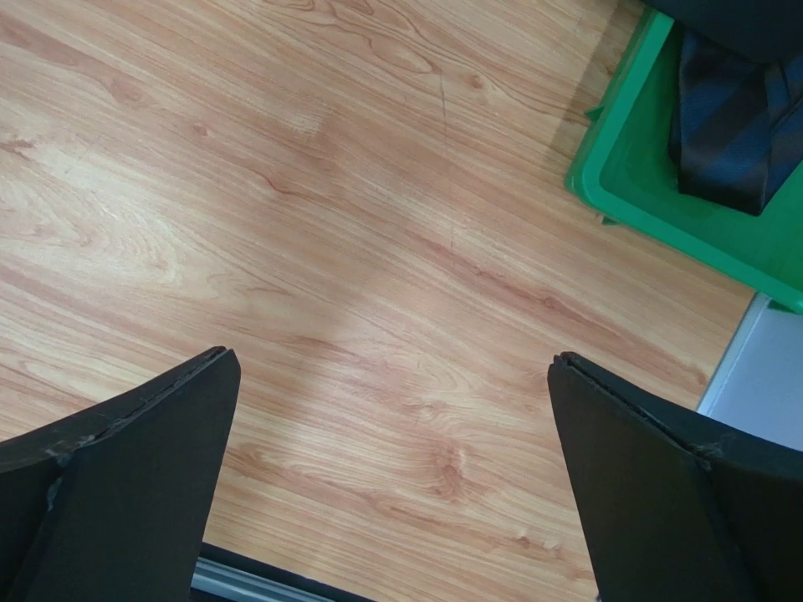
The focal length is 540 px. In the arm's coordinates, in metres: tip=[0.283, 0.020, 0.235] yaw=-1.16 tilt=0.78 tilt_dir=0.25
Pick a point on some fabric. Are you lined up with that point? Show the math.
Fabric: pixel (759, 109)
Where the gripper would land, going straight down: (345, 289)
Gap right in the image ~ 0.256 m
Gap up in the image ~ 0.111 m
Image right, in the arm's axes = (cos(yaw), sin(yaw)) = (cos(-1.16), sin(-1.16)) = (0.399, -0.917)
Image up, in the arm's axes = (-sin(yaw), cos(yaw)) = (0.917, 0.399)
Move = gap right * image right + gap up * image up = 0.256 * (0.399, -0.917) + 0.111 * (0.917, 0.399) = (0.204, -0.190) m
New position = tip + move = (0.283, 0.020) + (0.204, -0.190) = (0.487, -0.170) m
Distance to move = sqrt(0.204**2 + (-0.190)**2) = 0.279 m
Lined up (within 0.02 m)? 0.279 >= 0.02, so no
